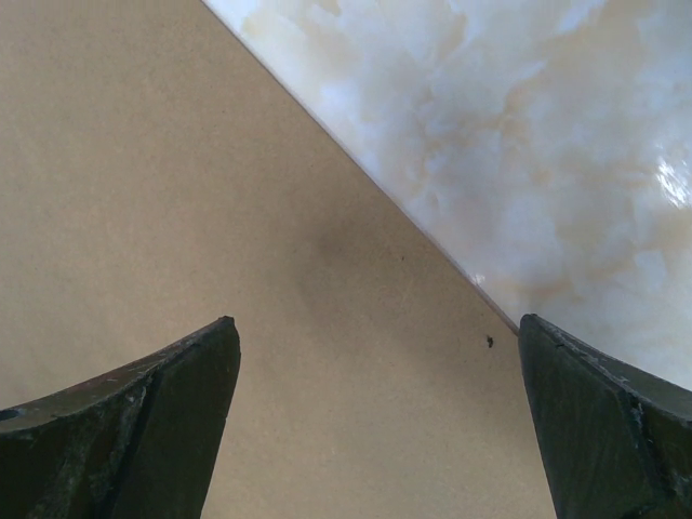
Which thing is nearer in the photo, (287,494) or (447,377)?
(447,377)

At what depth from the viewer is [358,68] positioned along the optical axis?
0.158 m

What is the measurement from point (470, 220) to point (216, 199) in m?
0.105

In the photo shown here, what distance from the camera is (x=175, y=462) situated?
0.347 feet

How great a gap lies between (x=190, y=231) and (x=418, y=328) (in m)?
0.107

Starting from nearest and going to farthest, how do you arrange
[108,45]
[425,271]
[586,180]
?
[586,180] → [425,271] → [108,45]

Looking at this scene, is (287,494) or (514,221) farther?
(287,494)

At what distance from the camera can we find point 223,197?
19.5 centimetres

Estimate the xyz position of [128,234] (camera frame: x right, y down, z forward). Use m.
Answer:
(-0.099, -0.012, 0.224)

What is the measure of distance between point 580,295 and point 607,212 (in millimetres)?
27

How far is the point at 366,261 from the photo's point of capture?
0.558ft

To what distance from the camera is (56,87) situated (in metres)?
0.228

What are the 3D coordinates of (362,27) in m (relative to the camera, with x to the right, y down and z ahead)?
(0.006, -0.077, 0.155)

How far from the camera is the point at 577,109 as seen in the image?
12.9 centimetres

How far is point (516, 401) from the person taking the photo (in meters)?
0.153

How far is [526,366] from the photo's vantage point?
0.137 meters

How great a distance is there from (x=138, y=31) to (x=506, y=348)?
0.627 ft

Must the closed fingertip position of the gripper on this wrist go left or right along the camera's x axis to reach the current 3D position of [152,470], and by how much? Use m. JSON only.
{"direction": "left", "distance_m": 0.049}

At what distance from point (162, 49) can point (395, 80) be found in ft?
0.337

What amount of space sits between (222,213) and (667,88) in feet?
0.527

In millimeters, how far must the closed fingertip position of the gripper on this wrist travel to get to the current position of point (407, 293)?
22

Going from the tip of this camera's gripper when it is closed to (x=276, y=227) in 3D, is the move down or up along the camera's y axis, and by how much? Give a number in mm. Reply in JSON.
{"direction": "up", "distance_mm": 34}

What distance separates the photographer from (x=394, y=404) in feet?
0.577

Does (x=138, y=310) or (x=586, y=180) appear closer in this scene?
(x=586, y=180)

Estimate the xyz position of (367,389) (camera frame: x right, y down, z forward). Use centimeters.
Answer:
(0.9, 5.0, 18.0)

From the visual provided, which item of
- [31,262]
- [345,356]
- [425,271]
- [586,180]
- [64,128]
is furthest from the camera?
[31,262]

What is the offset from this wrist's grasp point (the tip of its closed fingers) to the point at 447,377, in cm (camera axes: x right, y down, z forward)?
(2.6, 2.1, 1.5)
